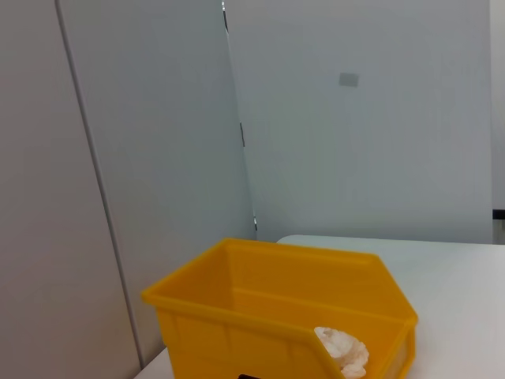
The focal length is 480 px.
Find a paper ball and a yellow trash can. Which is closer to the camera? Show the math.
Paper ball: at (341, 349), depth: about 45.8 cm
Yellow trash can: at (237, 317), depth: about 39.1 cm
Compare the depths: 39.1 < 45.8
Answer: yellow trash can
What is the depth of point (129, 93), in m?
0.561
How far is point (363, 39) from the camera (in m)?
0.736
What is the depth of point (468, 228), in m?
0.762
